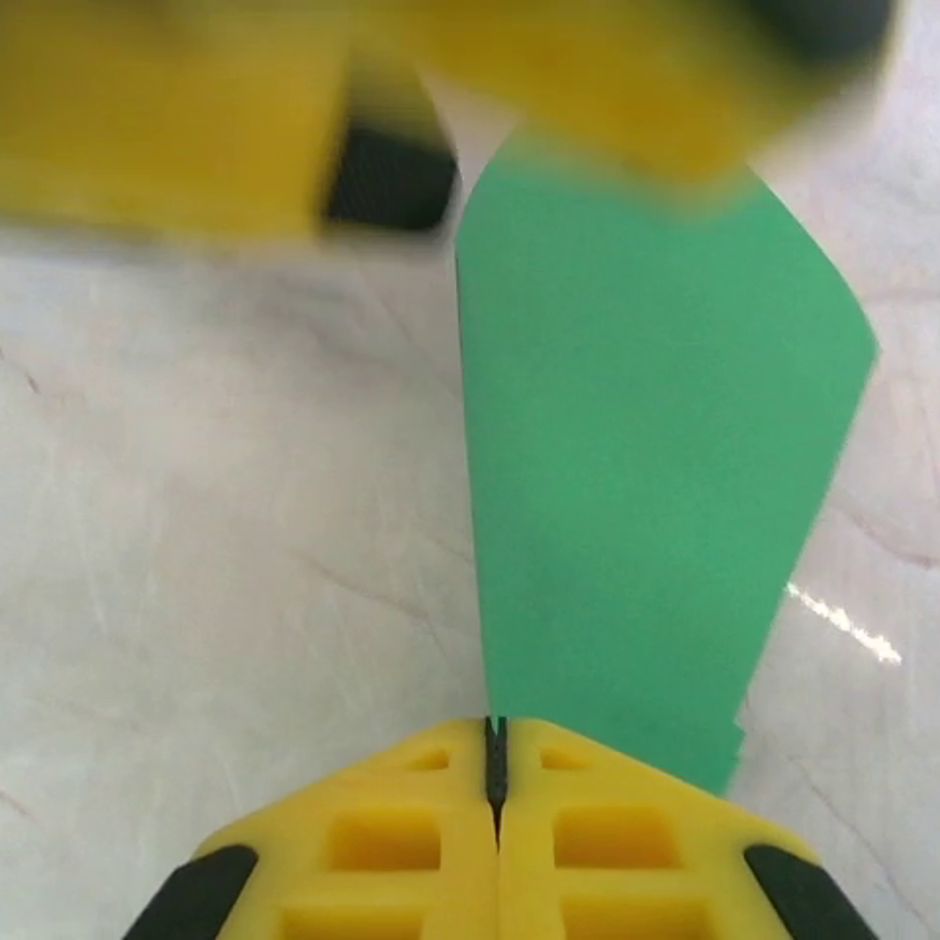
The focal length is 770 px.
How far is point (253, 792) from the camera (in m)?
0.14
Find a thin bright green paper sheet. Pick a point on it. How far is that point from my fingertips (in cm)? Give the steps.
Where the fingertips would meet: at (498, 763), depth ≈ 9.3 cm
Thin bright green paper sheet: at (666, 361), depth ≈ 18.6 cm
Forward = object depth - fingertip depth = 18.6 - 9.3 = 9.3 cm
Right of the fingertips ≈ 4.2 cm
Down from the fingertips ≈ -6.2 cm
Straight-line distance = √(forward² + right² + down²) = √(9.3² + 4.2² + (-6.2)²) = 11.9 cm
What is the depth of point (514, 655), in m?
0.15
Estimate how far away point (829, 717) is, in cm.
15.7
